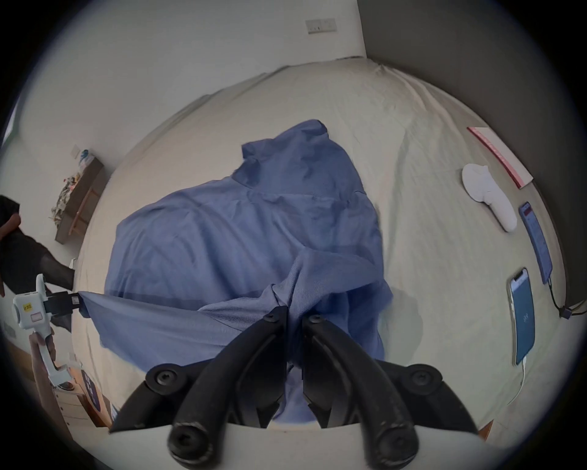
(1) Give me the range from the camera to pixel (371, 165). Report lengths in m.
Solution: 0.240
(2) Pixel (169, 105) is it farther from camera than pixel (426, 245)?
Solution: Yes.
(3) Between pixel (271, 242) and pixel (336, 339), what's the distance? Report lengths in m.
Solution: 0.152
